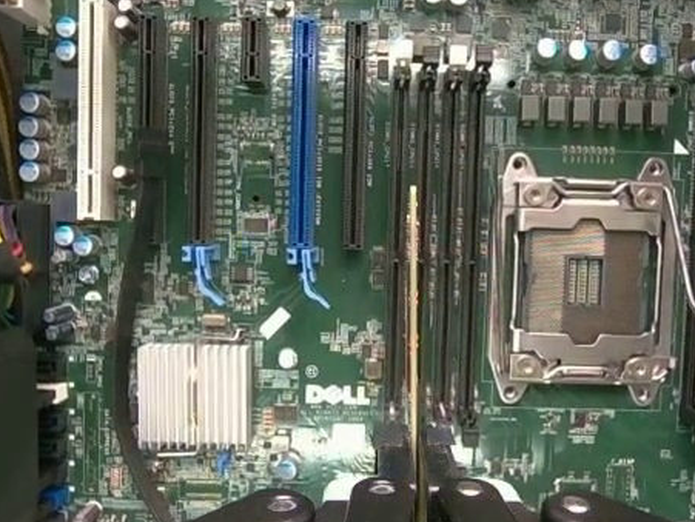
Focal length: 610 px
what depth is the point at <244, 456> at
about 0.256 m

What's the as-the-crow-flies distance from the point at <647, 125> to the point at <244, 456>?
about 0.215 m

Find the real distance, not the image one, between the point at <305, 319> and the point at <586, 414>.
about 0.124 m

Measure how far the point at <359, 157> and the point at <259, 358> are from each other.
about 0.092 m

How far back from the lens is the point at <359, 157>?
about 0.244 m

